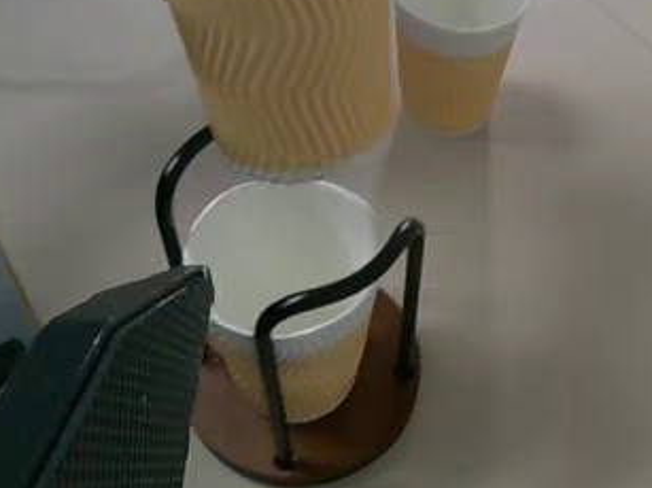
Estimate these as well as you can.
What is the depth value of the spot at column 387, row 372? Estimated at 348 mm.
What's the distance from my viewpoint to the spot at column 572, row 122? It's about 457 mm away.
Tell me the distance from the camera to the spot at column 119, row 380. Roughly 78 mm.
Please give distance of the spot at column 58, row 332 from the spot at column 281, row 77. Straight line: 156 mm.
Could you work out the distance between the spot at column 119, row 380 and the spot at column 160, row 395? Best guess: 11 mm.
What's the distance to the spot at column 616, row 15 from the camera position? The camera is 509 mm from the spot at column 616, row 15.
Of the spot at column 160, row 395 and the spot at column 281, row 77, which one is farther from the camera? It's the spot at column 281, row 77.
